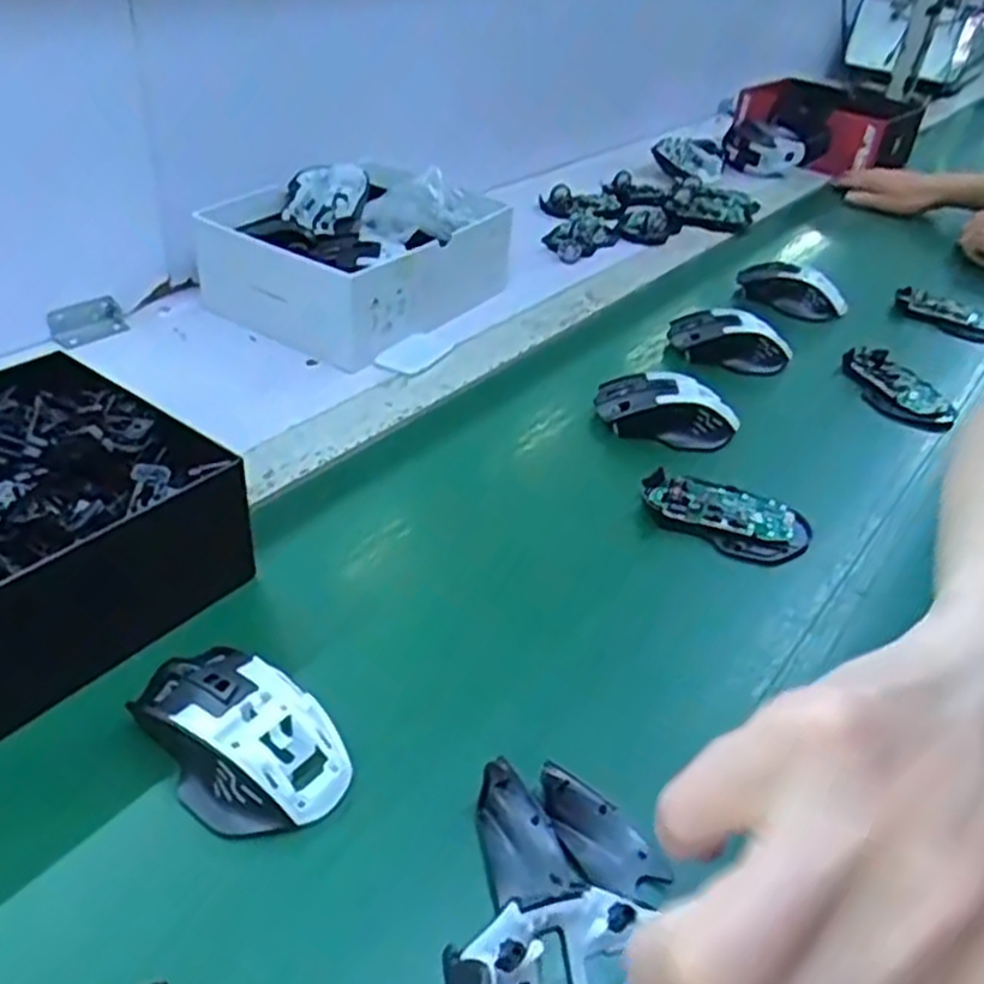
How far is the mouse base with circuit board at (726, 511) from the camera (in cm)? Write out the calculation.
Opposite edges: (641, 491), (808, 547)
Real span ~ 12.4 cm
Apparent span = sqrt((808 - 641)**2 + (547 - 491)**2) = 176 px
Focal length ~ 860 px
Depth = focal length * real span / apparent span = 860 * 12.4 / 176 = 60.6 cm
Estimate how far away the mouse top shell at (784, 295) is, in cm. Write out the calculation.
Opposite edges: (737, 274), (847, 306)
Real span ~ 12.2 cm
Apparent span = sqrt((847 - 737)**2 + (306 - 274)**2) = 115 px
Depth = focal length * real span / apparent span = 860 * 12.2 / 115 = 91.2 cm
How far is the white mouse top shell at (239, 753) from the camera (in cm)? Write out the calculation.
Opposite edges: (199, 654), (298, 829)
Real span ~ 9.6 cm
Apparent span = sqrt((298 - 199)**2 + (829 - 654)**2) = 201 px
Depth = focal length * real span / apparent span = 860 * 9.6 / 201 = 41.1 cm
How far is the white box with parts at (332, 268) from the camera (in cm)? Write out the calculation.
Opposite edges: (218, 314), (501, 202)
Real span ~ 29.6 cm
Apparent span = sqrt((501 - 218)**2 + (314 - 202)**2) = 304 px
Depth = focal length * real span / apparent span = 860 * 29.6 / 304 = 83.7 cm
